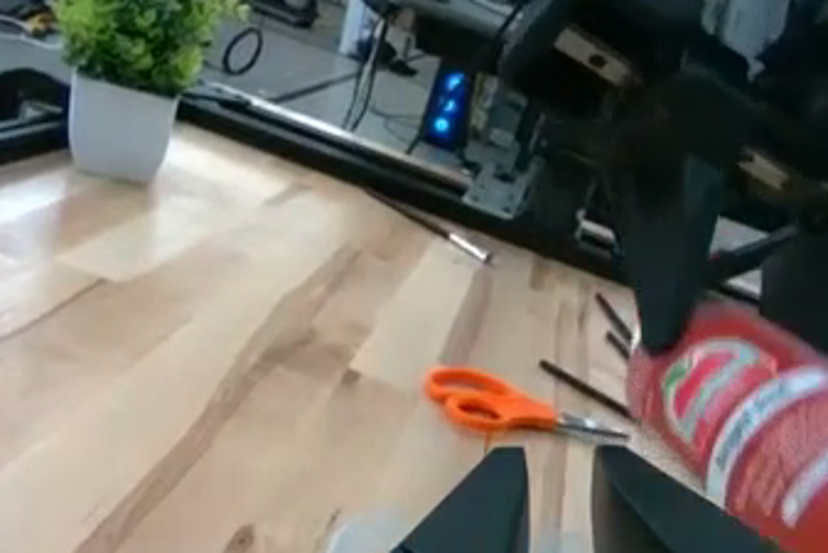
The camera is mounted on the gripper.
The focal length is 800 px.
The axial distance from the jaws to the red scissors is 31.7cm.
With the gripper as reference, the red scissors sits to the left.
